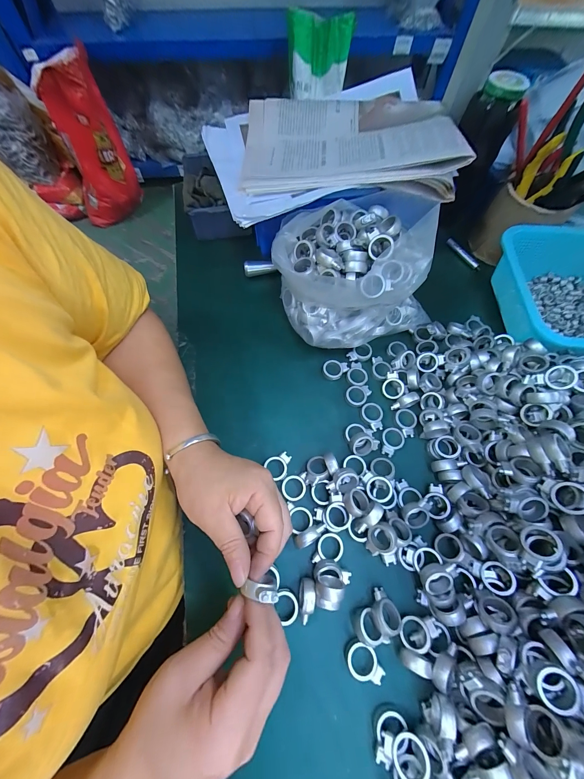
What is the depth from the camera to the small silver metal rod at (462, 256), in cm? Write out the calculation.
Opposite edges: (447, 239), (479, 269)
True size across the line of sight ~ 6.9 cm
Apparent size = sqrt((479 - 447)**2 + (269 - 239)**2) = 44 px
Focal length ~ 270 px
Depth = focal length * true size / apparent size = 270 * 6.9 / 44 = 42.3 cm
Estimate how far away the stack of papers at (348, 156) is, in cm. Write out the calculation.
Opposite edges: (216, 170), (454, 123)
True size across the line of sight ~ 32.9 cm
Apparent size = sqrt((454 - 216)**2 + (170 - 123)**2) = 243 px
Depth = focal length * true size / apparent size = 270 * 32.9 / 243 = 36.6 cm
